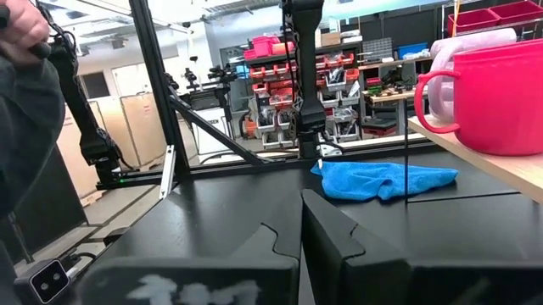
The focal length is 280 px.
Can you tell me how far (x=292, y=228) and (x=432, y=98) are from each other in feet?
1.078

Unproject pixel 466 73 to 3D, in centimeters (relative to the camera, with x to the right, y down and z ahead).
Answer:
(17.2, -7.1, 24.1)

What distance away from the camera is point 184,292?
0.112 feet

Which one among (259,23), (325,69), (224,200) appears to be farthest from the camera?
(259,23)

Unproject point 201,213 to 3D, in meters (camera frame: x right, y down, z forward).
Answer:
(-0.149, 0.127, 0.574)

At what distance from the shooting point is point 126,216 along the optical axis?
286.0 cm

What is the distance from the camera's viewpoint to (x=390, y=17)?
11.744 ft

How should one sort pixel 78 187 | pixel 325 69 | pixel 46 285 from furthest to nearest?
1. pixel 78 187
2. pixel 325 69
3. pixel 46 285

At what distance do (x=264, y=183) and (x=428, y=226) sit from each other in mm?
374

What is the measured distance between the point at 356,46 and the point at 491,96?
2.194 meters

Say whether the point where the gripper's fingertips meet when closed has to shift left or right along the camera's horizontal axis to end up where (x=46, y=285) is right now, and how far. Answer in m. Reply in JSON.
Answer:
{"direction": "left", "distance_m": 0.325}

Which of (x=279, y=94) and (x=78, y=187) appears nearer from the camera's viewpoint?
(x=279, y=94)

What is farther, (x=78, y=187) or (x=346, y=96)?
(x=78, y=187)

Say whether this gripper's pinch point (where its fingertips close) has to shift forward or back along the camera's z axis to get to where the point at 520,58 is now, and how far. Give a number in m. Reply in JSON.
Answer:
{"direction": "forward", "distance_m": 0.102}

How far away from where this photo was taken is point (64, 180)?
2.678 metres

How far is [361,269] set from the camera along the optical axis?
0.049 meters

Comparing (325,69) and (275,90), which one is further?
(275,90)

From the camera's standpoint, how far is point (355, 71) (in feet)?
7.538

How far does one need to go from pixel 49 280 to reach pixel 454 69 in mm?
565

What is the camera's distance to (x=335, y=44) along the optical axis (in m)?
2.154

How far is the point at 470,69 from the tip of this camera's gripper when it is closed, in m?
0.226

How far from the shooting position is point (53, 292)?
383mm

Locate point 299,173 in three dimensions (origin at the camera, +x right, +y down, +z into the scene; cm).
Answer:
(6.8, 5.3, 70.2)

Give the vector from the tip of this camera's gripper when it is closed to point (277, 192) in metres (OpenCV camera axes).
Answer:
(-0.001, 0.070, 0.500)

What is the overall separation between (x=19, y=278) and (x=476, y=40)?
65.1 cm

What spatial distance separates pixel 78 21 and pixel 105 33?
0.371 m

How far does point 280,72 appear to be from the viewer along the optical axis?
7.881 ft
